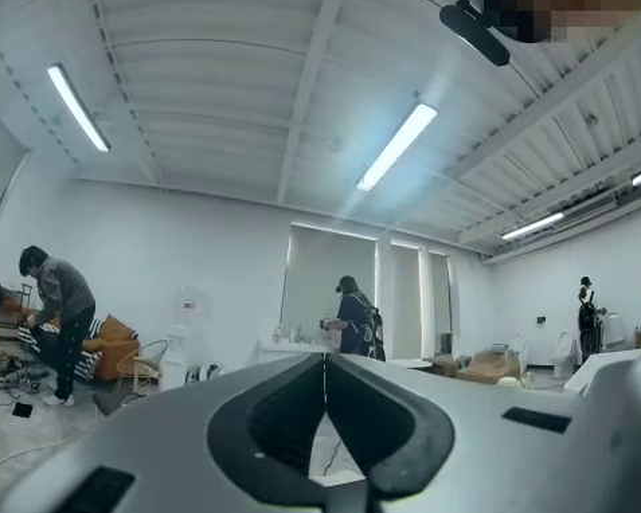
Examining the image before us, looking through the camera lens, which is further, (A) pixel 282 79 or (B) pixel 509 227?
(B) pixel 509 227

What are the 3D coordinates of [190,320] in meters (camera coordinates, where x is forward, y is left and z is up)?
(2.203, 1.597, -0.784)

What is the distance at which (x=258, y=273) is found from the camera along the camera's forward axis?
9.173 feet

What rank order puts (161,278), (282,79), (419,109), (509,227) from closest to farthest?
(419,109) < (282,79) < (161,278) < (509,227)

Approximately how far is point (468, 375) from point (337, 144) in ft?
10.10

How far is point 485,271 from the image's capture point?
13.819ft

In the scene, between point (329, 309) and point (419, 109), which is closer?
point (419, 109)

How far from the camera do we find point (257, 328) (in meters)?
2.58

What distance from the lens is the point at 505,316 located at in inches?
144.45

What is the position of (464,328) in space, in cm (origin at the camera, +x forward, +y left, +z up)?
(352.4, -296.4, -151.6)

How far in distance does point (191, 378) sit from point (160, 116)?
2.91 meters

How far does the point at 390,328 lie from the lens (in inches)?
123.82

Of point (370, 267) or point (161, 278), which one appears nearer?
point (161, 278)

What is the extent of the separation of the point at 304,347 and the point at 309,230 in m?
1.79

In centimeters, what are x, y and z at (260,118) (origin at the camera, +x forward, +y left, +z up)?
(170.8, 60.1, 133.9)

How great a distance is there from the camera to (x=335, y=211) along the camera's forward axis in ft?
10.20

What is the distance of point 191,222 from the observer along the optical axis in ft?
8.71

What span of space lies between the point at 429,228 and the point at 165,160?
449.9 centimetres

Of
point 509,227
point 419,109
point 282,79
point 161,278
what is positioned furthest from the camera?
point 509,227

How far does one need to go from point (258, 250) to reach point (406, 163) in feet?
7.50

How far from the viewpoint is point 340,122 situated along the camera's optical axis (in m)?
1.72

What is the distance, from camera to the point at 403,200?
291.5 centimetres

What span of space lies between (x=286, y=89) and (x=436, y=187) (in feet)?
6.82
